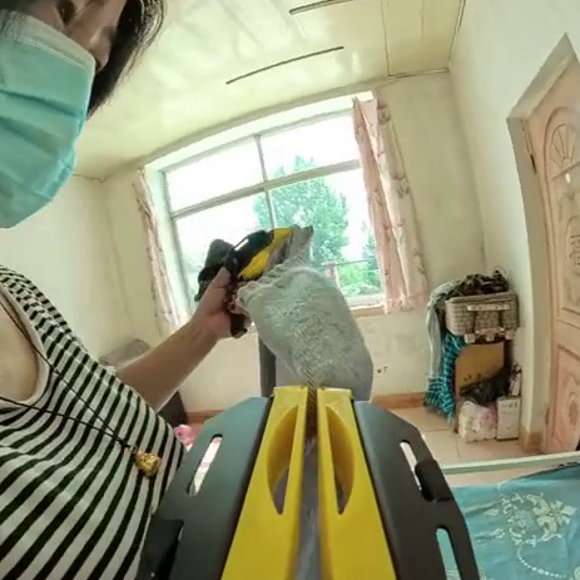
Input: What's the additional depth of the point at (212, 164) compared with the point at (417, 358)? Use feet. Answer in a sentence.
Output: The additional distance from the camera to the point at (212, 164), beyond the point at (417, 358), is 3.0 ft.
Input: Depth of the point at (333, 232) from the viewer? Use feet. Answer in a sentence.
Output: The picture puts the point at (333, 232) at a depth of 11.9 ft.
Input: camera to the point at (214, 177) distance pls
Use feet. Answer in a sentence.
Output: The depth of the point at (214, 177) is 13.2 ft.
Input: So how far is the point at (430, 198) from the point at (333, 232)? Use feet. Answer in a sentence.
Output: Between the point at (430, 198) and the point at (333, 232), the distance is 3.3 ft.
